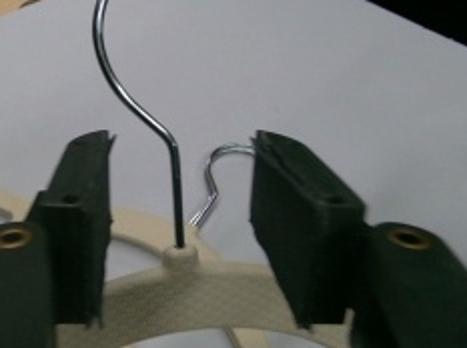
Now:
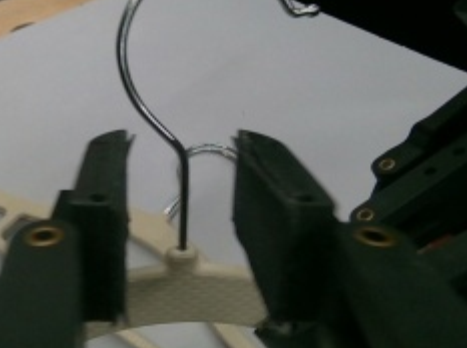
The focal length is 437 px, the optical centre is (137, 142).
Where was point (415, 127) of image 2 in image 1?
moved
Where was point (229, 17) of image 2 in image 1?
out of view
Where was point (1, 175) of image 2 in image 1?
[7, 171]
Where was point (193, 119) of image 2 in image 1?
[222, 113]
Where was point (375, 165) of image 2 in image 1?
moved
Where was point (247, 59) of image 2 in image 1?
[281, 46]
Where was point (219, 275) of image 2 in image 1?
moved
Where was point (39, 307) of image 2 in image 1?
on the gripper
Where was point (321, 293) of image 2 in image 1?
on the gripper
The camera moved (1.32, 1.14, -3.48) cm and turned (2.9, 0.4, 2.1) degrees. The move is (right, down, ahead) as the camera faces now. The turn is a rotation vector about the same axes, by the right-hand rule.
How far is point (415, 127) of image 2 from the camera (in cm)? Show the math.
Match in image 1: it moved, so can't triangulate
Depth ~ 14.9 cm
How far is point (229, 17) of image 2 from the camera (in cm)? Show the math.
Match in image 1: out of view, so can't triangulate
Depth ~ 45.8 cm
